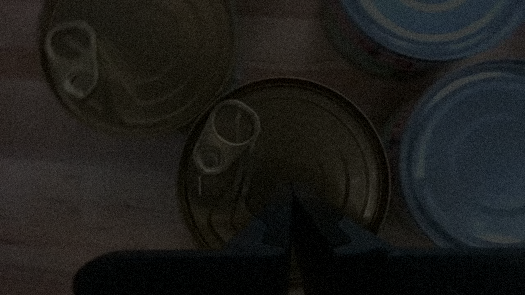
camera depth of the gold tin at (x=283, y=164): 4 inches
